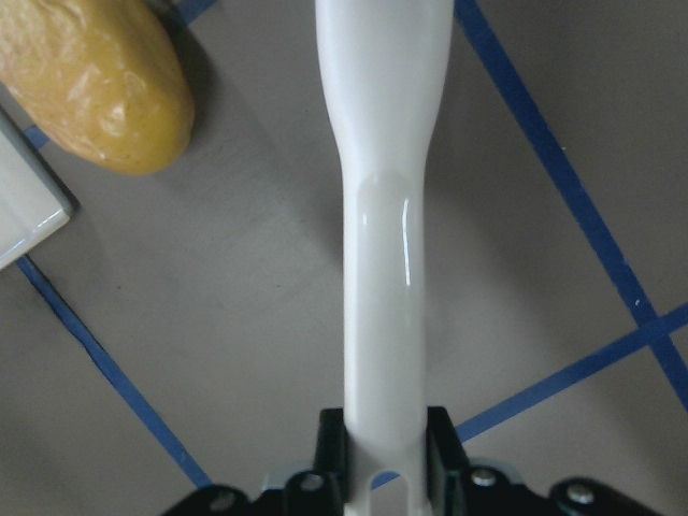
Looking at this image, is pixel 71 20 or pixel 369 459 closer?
pixel 369 459

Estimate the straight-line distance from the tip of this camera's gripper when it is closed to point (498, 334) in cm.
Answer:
10.2

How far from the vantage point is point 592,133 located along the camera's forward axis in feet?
0.703

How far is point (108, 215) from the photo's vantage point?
0.242 metres

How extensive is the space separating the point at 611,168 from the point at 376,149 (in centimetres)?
13.3

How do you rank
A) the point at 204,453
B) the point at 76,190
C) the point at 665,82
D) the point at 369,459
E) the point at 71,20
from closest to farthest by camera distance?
the point at 369,459 < the point at 71,20 < the point at 665,82 < the point at 76,190 < the point at 204,453

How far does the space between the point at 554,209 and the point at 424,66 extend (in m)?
0.115

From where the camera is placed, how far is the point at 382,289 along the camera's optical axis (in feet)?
0.457

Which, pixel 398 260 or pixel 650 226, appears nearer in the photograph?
pixel 398 260

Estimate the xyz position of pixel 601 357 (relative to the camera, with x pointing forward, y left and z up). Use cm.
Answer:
(23.8, -12.0, -4.9)

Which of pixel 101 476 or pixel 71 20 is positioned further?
pixel 101 476

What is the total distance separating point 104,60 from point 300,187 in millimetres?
92

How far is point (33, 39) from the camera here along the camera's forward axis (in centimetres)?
17.9

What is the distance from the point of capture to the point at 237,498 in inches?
4.14

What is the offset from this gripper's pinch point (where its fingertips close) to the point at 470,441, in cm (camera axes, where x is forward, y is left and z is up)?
(9.4, -5.0, -3.5)

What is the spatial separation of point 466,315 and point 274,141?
122 millimetres

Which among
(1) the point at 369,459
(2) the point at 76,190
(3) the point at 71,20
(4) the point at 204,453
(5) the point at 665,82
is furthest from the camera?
(4) the point at 204,453

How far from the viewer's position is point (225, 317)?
24.9 centimetres

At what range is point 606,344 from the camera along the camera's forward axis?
236mm

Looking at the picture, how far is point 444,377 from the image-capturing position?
247mm

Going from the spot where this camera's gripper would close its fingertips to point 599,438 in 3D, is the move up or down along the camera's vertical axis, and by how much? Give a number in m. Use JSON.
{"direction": "down", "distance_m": 0.032}

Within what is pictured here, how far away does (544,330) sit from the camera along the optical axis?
237 millimetres

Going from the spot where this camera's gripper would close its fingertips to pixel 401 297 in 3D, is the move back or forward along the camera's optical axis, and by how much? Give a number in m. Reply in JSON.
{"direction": "back", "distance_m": 0.020}

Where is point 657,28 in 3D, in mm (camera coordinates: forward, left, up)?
(203, -126, 93)

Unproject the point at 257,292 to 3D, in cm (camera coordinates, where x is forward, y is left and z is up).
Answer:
(24.5, 4.6, -1.9)

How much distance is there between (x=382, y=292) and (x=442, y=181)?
101 millimetres

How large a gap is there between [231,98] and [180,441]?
0.181 meters
